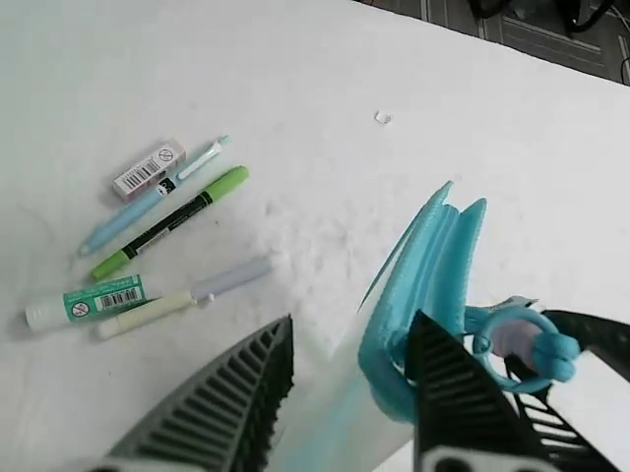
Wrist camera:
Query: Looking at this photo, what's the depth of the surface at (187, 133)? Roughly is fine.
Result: 14 inches
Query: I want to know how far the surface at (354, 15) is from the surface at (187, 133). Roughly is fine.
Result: 9 inches
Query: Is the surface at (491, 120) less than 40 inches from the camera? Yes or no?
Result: Yes
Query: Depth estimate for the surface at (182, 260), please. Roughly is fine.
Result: 13 inches
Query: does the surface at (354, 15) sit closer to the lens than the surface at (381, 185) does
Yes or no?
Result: No
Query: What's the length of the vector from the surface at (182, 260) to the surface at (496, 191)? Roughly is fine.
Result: 12 inches
